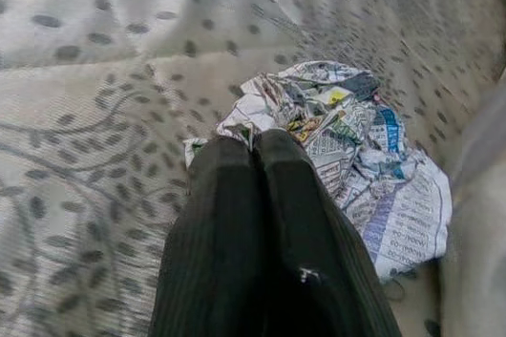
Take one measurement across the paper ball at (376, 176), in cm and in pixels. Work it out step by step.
Actual span: about 8.1 cm
Edges: (263, 75), (446, 238)
Apparent span = sqrt((446 - 263)^2 + (238 - 75)^2) = 245 px
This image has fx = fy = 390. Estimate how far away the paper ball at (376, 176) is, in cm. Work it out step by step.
Depth = focal length * actual span / apparent span = 390 * 8.1 / 245 = 12.9 cm
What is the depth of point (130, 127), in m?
0.111
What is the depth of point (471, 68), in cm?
26.9
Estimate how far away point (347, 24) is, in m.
0.219
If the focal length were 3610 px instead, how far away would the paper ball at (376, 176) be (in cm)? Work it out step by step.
Depth = focal length * actual span / apparent span = 3610 * 8.1 / 245 = 119.4 cm
